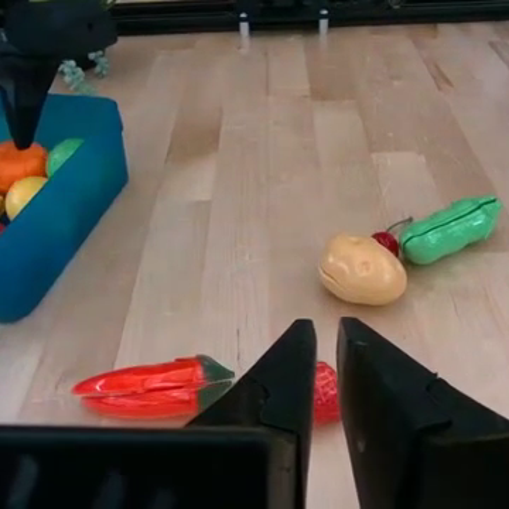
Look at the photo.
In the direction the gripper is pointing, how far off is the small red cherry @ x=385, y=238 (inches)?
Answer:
I'd say 8.0 in.
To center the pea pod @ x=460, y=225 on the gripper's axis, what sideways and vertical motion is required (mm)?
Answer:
To line the gripper up with the pea pod @ x=460, y=225 in its own frame, it should move 109 mm to the right and 29 mm down.
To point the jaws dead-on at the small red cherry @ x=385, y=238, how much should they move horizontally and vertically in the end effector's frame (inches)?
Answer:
In the tool frame, pointing the fingers straight at the small red cherry @ x=385, y=238 calls for a shift of 2.3 in to the right and 1.5 in down.
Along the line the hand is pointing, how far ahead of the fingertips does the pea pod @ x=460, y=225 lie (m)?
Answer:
Approximately 0.204 m.
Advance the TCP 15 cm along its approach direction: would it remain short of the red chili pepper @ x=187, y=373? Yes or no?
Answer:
No
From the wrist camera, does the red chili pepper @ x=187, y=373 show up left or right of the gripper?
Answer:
The red chili pepper @ x=187, y=373? left.
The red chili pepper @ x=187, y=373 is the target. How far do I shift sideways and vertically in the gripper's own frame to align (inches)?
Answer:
Shift 2.4 in to the left and 3.2 in down.
